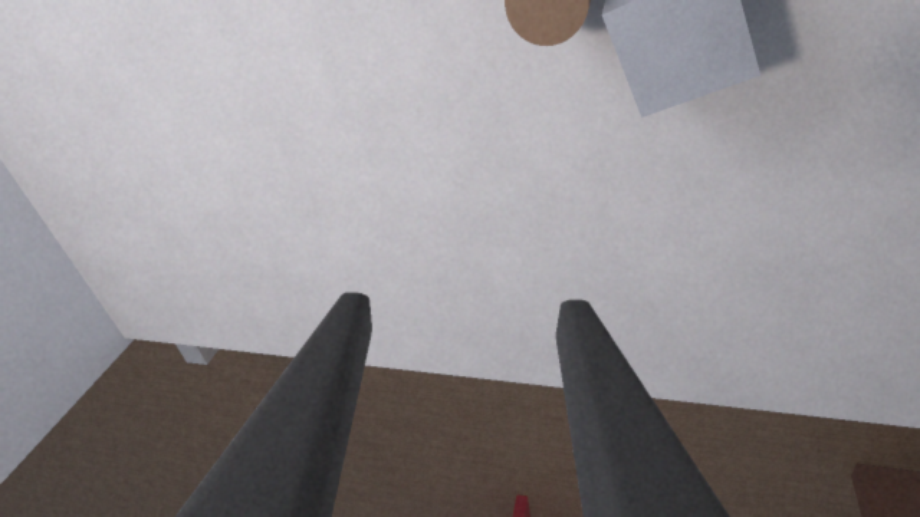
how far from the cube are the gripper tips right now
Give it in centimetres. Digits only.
26.0
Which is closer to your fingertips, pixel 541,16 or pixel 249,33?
pixel 541,16
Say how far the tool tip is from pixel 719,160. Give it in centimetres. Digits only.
35.4
